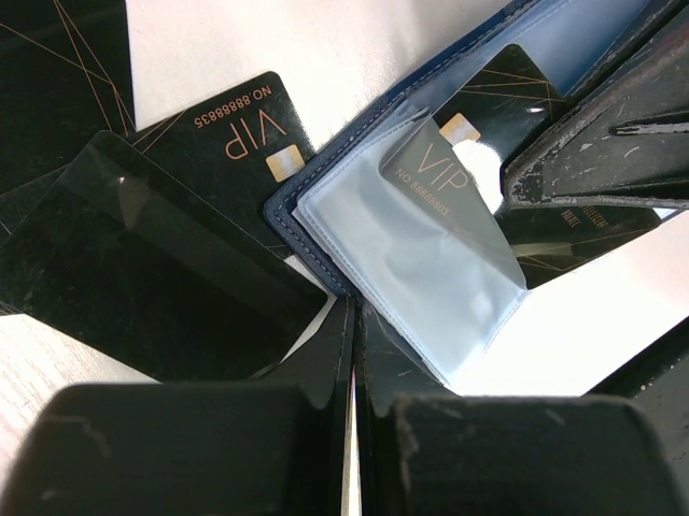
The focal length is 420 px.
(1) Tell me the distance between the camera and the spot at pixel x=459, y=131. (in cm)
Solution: 13.7cm
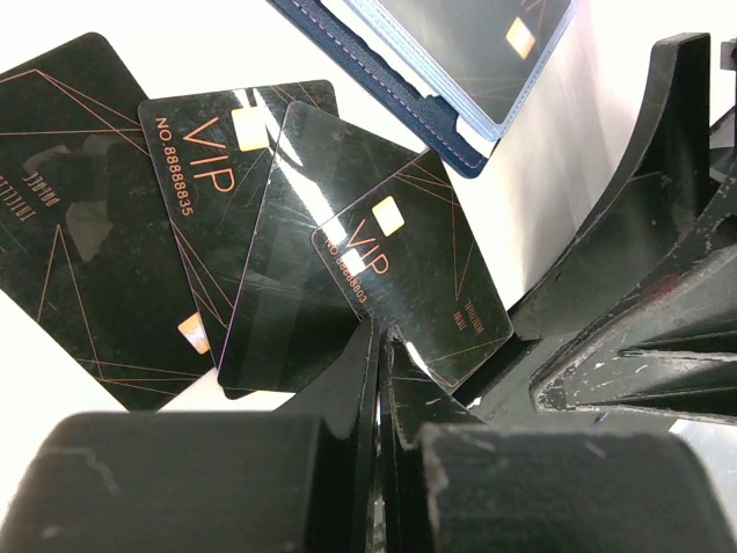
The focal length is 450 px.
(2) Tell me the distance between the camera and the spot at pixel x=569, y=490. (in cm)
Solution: 3.0cm
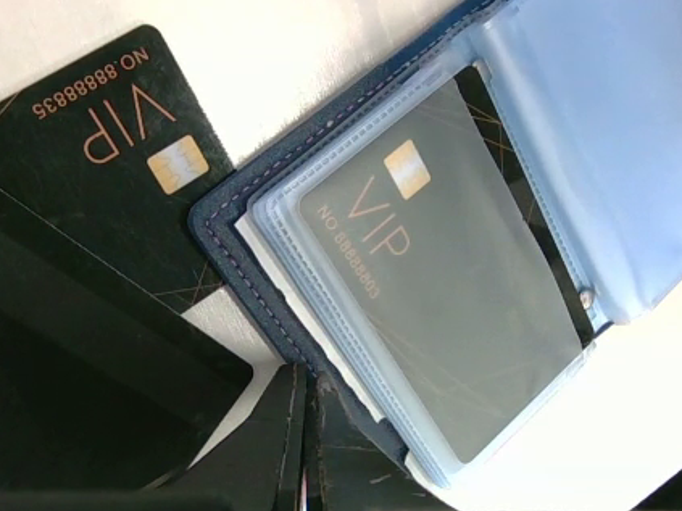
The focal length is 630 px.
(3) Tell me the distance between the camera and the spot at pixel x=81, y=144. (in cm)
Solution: 12.1cm
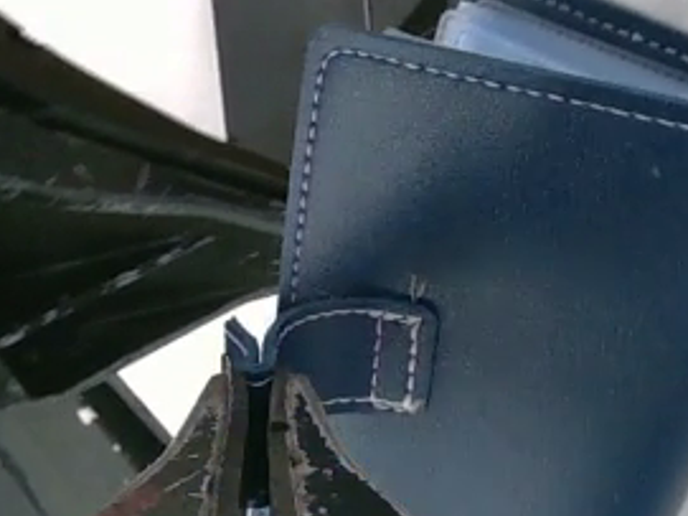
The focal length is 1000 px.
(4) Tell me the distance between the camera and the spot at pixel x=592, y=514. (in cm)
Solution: 16.4cm
